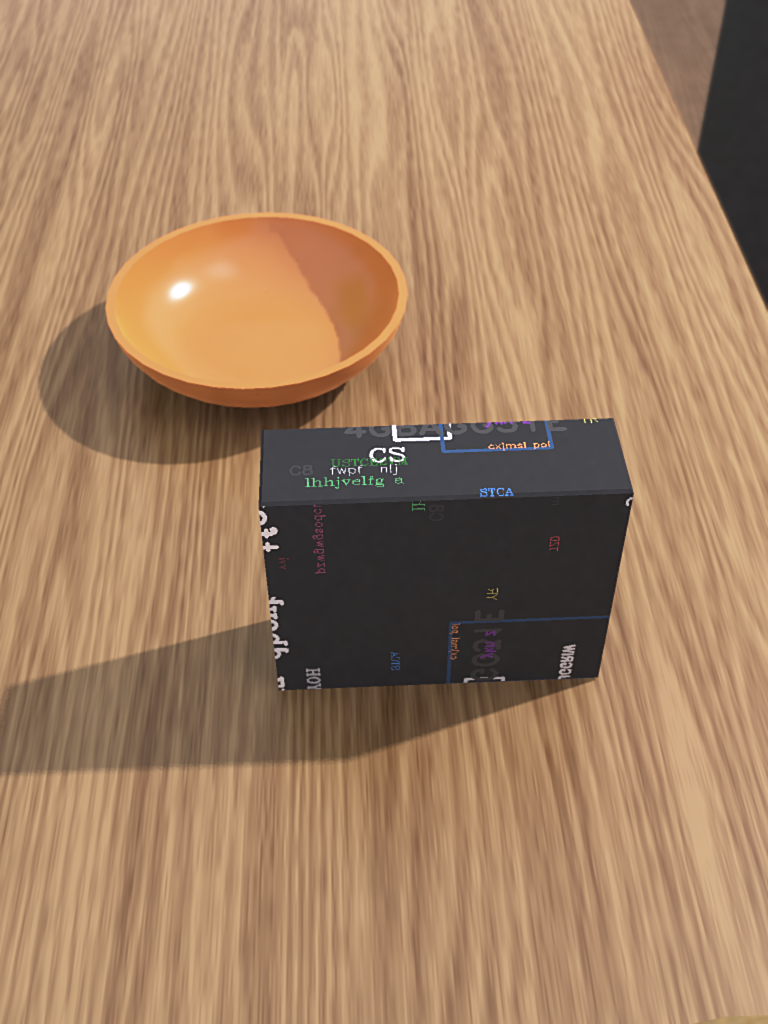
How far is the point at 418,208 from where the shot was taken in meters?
0.522

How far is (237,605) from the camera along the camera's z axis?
0.366m

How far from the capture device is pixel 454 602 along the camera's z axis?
319mm

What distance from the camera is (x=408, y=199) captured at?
527mm

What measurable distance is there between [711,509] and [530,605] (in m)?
0.101

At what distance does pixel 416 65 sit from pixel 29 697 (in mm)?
407

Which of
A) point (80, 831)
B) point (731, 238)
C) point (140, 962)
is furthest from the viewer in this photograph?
point (731, 238)

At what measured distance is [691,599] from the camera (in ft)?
1.203

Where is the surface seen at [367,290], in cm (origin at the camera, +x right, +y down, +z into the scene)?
(-0.6, -8.3, 45.6)

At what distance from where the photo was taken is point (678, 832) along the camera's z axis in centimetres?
31.2

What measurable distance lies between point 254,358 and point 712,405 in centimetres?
16.4

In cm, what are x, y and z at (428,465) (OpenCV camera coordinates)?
(1.1, -1.1, 30.0)

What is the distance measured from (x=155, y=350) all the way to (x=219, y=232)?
60 mm

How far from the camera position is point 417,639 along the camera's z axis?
0.330 meters

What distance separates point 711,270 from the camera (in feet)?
1.602

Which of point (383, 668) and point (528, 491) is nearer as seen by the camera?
point (528, 491)

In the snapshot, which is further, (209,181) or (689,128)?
(689,128)
